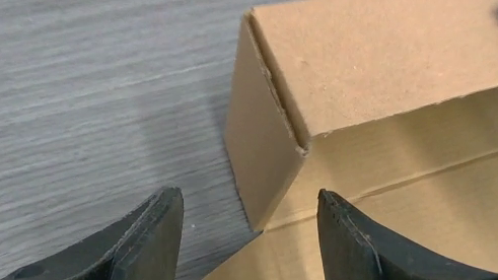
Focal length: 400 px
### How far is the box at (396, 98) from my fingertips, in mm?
64 mm

